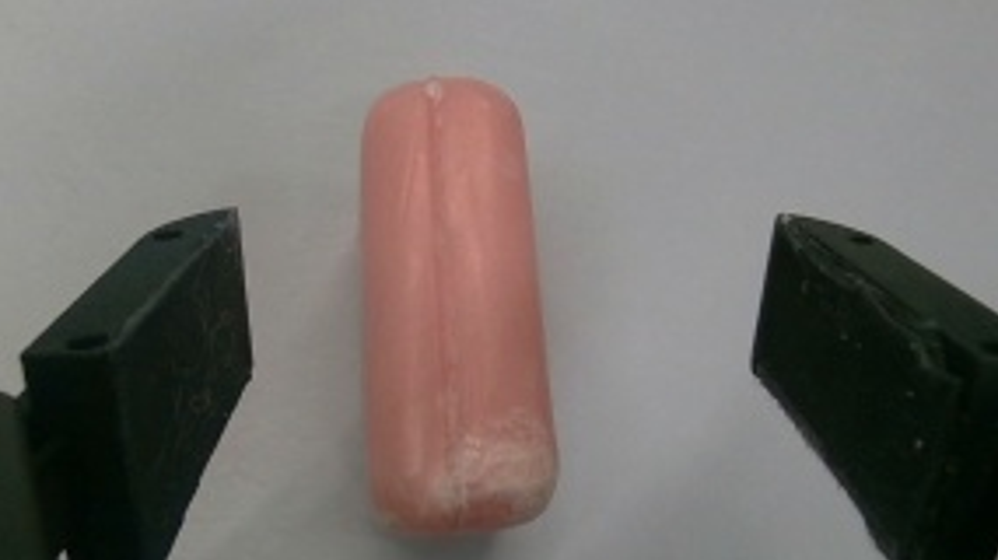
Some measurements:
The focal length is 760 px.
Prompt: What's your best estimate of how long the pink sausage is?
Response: 76mm

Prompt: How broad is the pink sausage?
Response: 28mm

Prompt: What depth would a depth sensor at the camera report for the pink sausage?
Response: 112mm

